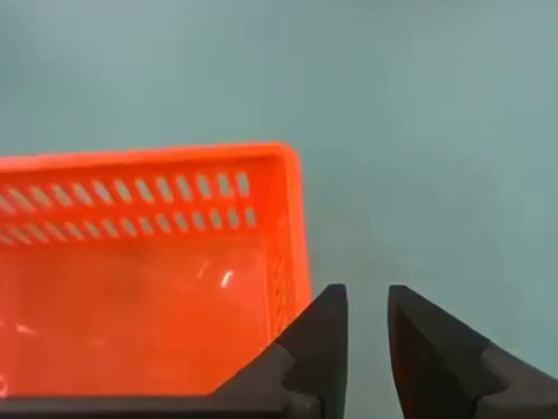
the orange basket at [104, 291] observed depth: 19.3 centimetres
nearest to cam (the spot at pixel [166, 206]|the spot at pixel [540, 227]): the spot at pixel [166, 206]
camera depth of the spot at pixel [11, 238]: 19.1 centimetres
